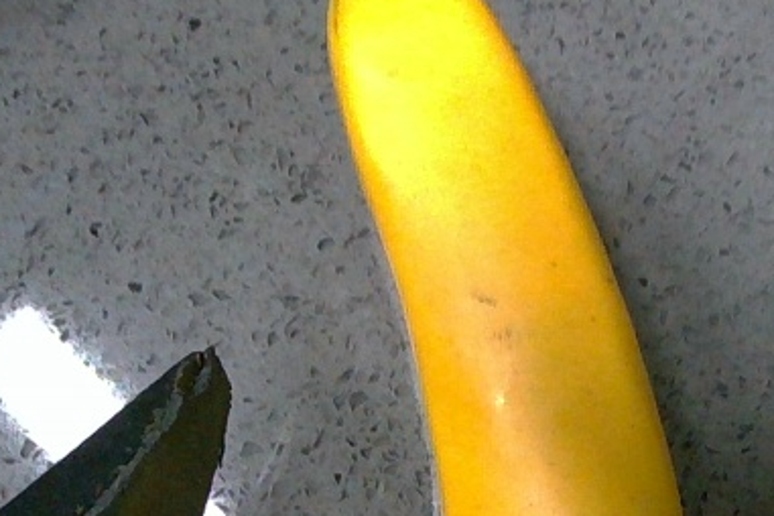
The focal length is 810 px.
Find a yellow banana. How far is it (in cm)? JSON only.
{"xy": [559, 496], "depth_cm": 11.0}
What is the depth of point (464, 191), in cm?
12.5
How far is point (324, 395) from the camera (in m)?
0.146
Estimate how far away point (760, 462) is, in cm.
14.5
